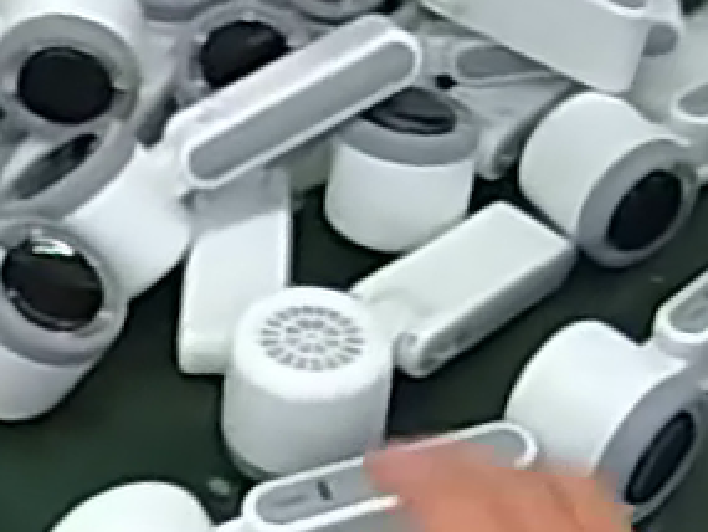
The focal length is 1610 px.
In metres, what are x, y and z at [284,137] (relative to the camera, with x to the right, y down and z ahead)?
(-0.026, -0.049, 0.627)

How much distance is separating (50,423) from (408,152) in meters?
0.17

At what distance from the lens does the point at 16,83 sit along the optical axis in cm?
65.9

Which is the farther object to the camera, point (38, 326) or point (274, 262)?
point (274, 262)

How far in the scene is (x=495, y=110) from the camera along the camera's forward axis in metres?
0.70

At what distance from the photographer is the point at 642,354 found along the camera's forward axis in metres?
0.57

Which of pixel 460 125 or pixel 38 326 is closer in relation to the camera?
pixel 38 326

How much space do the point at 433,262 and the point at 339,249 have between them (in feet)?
0.17

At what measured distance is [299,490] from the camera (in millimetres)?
530

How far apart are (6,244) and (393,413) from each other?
0.489 ft

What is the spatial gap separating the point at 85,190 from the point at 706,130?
0.844 ft

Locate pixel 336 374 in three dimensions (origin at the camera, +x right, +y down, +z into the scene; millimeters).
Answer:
(-6, 37, 554)

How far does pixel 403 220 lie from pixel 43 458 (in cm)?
16.9

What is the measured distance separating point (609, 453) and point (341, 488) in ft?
0.30

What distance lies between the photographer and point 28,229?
0.59m

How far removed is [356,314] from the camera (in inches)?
22.95

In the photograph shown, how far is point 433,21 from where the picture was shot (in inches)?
27.74

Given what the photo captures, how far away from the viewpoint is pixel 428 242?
63.5 centimetres

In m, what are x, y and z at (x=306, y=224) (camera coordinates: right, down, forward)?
(-0.019, -0.017, 0.664)

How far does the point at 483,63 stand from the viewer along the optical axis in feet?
2.30
